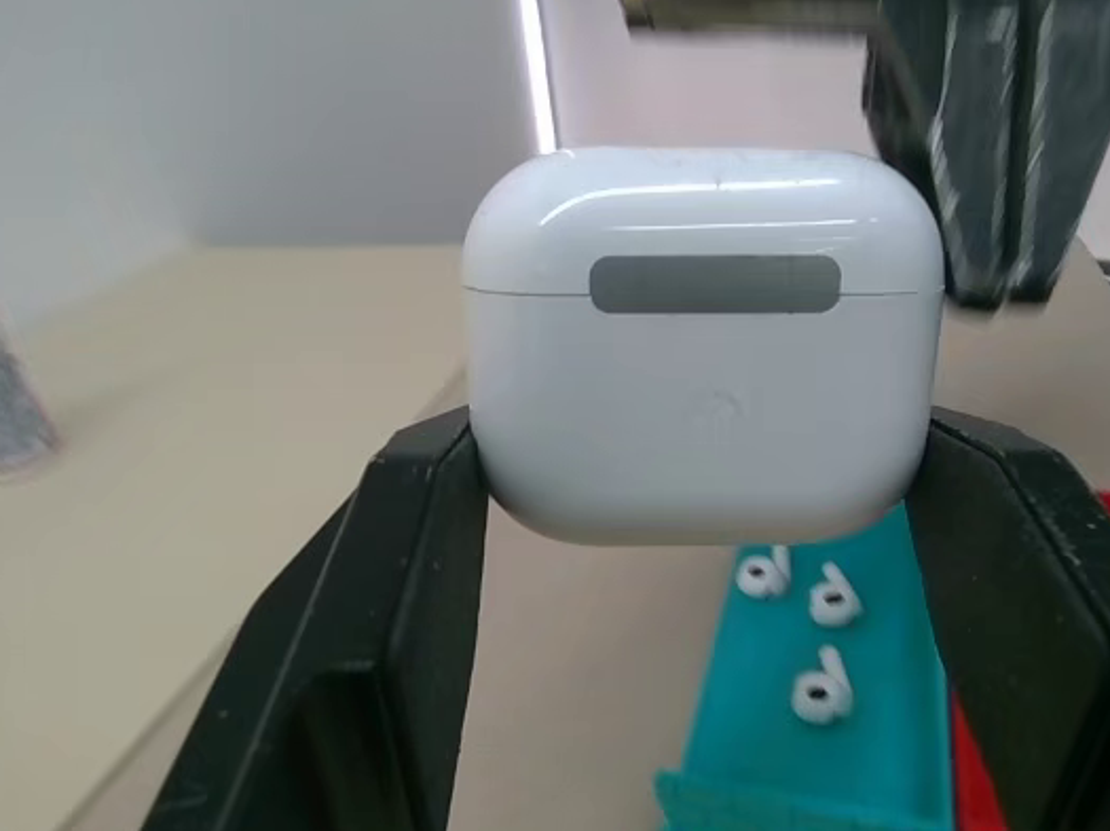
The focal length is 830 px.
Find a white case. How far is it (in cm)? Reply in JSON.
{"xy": [705, 324], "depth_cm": 8.3}
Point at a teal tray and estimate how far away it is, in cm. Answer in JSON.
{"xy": [770, 793], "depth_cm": 20.2}
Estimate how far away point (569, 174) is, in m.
0.083
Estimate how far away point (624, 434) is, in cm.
8.5
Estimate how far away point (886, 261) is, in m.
0.082
